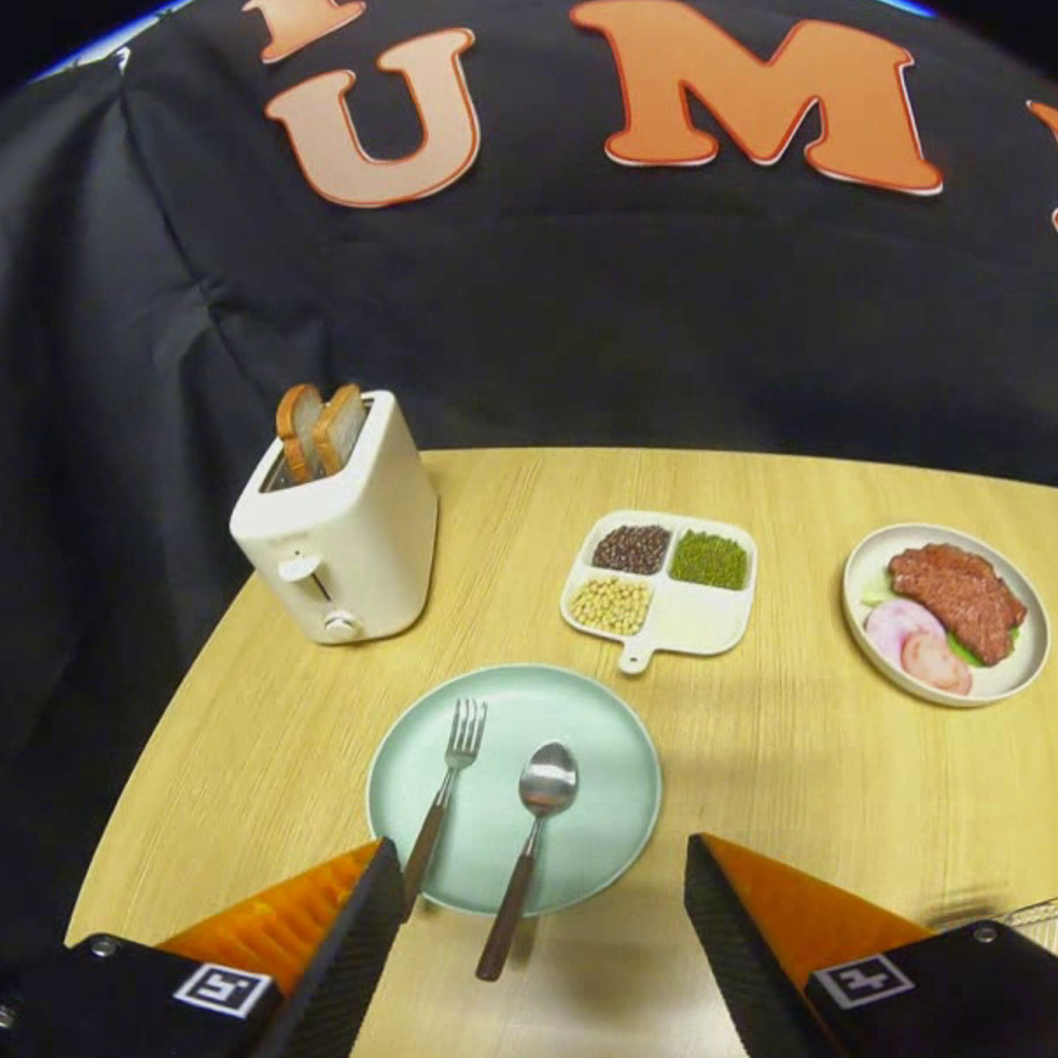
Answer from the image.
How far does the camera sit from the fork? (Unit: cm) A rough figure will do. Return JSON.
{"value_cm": 43}
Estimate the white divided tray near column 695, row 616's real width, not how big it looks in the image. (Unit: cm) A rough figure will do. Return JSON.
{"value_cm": 16}
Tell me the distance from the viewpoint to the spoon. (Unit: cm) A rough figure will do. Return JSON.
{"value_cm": 39}
